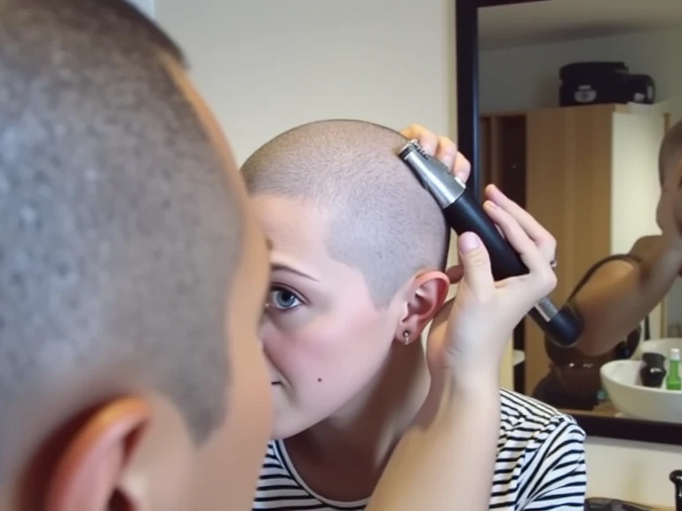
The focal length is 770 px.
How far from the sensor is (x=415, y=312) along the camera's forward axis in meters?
0.85

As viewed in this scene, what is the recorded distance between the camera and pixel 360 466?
89cm

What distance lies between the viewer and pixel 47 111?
1.04 feet

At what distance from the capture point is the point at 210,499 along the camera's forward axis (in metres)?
0.40

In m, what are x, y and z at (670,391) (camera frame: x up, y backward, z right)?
(-0.27, -1.57, 0.66)

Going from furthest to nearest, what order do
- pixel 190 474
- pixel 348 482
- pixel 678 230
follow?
pixel 678 230, pixel 348 482, pixel 190 474

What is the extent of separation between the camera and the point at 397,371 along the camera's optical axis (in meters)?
0.88

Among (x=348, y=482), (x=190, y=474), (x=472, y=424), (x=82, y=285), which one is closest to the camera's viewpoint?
(x=82, y=285)

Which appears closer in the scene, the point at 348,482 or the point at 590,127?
the point at 348,482

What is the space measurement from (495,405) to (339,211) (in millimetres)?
246

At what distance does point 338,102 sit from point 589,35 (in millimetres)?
569

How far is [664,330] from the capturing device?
1.55 meters

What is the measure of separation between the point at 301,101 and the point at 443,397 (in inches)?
47.9

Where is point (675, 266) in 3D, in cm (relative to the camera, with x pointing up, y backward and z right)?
(-2, -152, 66)

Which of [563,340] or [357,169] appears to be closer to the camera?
[357,169]

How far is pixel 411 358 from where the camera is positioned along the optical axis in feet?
2.92

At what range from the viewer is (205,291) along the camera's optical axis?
0.37m

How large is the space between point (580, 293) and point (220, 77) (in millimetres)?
1022

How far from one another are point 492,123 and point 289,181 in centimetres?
96

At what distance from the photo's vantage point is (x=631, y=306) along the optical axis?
1.56 meters

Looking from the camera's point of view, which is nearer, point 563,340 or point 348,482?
point 348,482

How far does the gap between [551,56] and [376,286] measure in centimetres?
99

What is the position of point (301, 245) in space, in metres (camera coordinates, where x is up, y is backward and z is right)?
(0.01, -0.77, -0.04)
